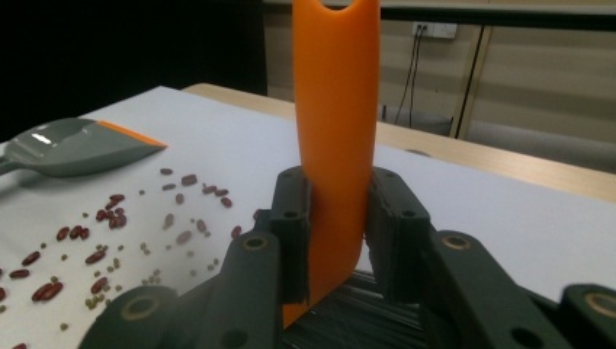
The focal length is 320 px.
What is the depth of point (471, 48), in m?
1.251
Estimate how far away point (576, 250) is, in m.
0.264
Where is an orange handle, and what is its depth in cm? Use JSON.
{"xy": [337, 109], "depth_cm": 8.0}
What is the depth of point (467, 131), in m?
1.413
